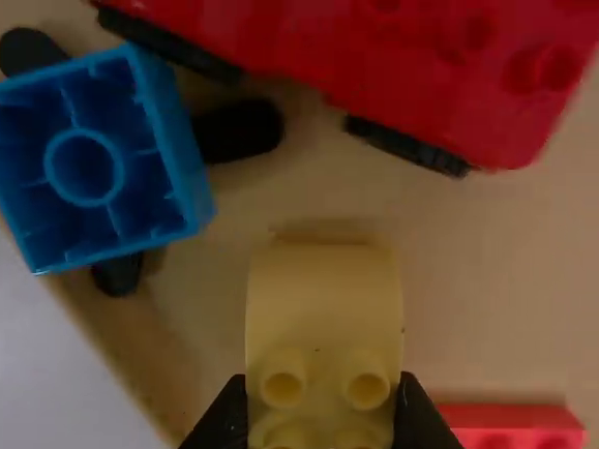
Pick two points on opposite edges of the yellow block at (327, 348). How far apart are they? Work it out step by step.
Real size ≈ 3.1 cm
Edge pixels: (245, 347), (403, 350)
Size in the image = √((403 - 245)² + (350 - 347)²) = 158 px
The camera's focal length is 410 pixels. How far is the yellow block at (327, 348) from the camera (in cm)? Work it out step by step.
Distance = focal length × real size / size in the image = 410 × 3.1 / 158 = 8.0 cm
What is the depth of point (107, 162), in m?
0.074
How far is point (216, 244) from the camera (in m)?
0.099
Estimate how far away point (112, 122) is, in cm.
7.2
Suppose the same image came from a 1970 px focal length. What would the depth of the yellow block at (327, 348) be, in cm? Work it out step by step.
Distance = focal length × real size / size in the image = 1970 × 3.1 / 158 = 38.7 cm
